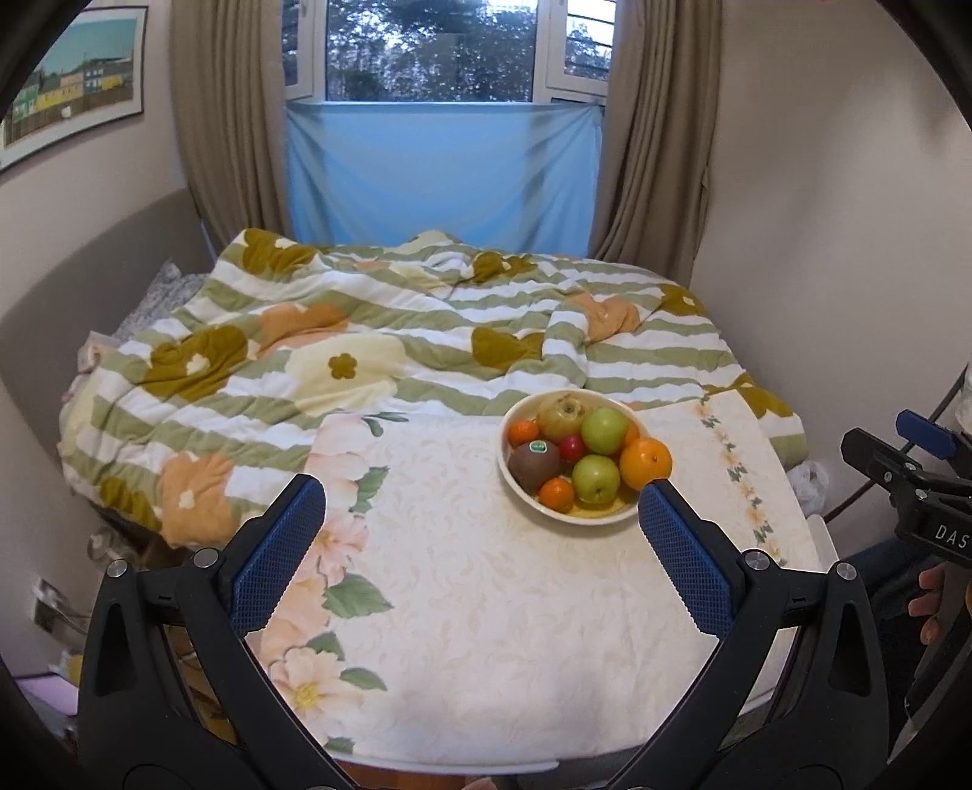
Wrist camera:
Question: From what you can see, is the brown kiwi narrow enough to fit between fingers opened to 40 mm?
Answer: no

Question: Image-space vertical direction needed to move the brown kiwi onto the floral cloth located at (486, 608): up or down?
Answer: down

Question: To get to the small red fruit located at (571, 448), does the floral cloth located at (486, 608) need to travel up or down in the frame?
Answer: up

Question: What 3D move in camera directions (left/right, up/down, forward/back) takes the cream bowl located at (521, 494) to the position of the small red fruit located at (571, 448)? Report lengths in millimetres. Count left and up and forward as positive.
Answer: (-57, 41, 27)

